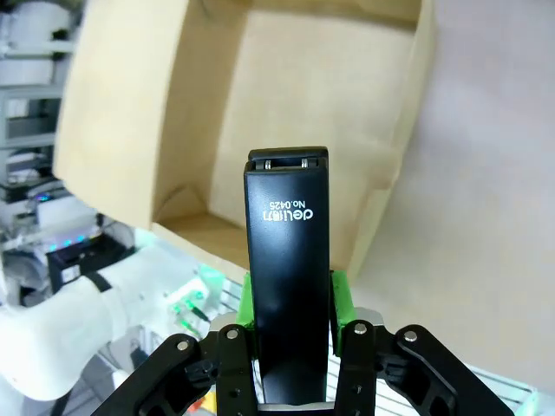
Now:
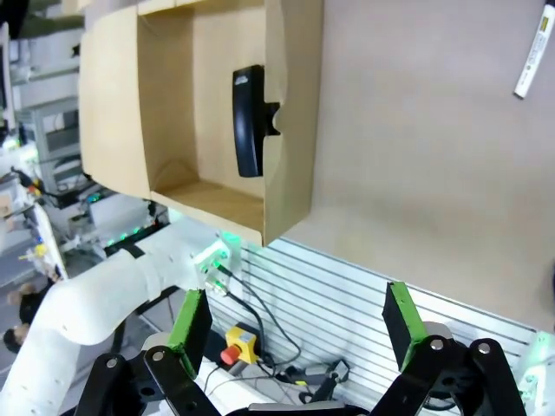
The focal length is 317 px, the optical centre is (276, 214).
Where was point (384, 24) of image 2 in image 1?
[495, 85]
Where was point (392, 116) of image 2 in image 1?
[482, 186]
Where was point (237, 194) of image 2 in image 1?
hidden
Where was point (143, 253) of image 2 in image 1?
[110, 286]
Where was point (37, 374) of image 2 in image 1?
out of view
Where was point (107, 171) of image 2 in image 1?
[89, 183]
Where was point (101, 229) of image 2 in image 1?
[46, 232]
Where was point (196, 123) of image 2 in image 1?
[220, 143]
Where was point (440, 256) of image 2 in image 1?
[491, 334]
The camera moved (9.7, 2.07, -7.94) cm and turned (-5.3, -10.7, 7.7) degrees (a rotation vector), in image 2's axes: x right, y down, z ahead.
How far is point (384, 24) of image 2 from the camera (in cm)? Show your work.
Same point in image 1: (495, 85)
Lens distortion: too large to triangulate
Estimated depth ≈ 23.0 cm
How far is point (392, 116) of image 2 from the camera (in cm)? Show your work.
Same point in image 1: (482, 186)
Lens distortion: too large to triangulate
Estimated depth ≈ 26.1 cm
